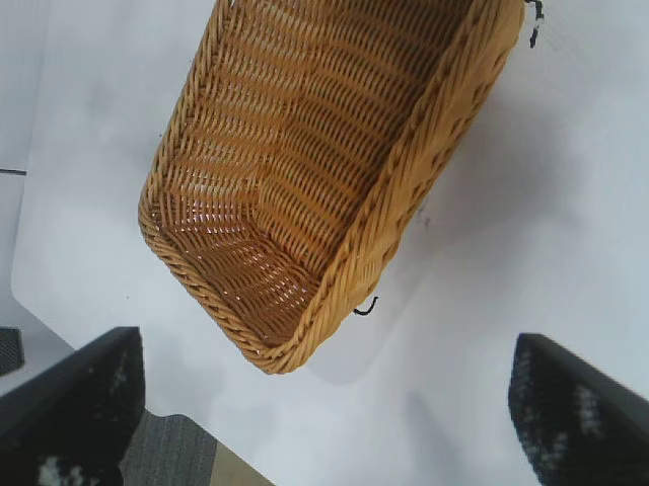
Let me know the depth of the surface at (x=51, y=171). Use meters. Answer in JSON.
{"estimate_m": 0.653}

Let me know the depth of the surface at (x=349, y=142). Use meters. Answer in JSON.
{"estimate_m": 0.373}

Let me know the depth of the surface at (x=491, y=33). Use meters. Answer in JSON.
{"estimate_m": 0.242}

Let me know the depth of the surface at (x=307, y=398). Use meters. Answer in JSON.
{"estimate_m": 0.396}

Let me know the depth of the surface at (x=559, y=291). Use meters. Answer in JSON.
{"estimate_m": 0.294}

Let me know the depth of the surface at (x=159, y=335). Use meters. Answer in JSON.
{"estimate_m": 0.515}

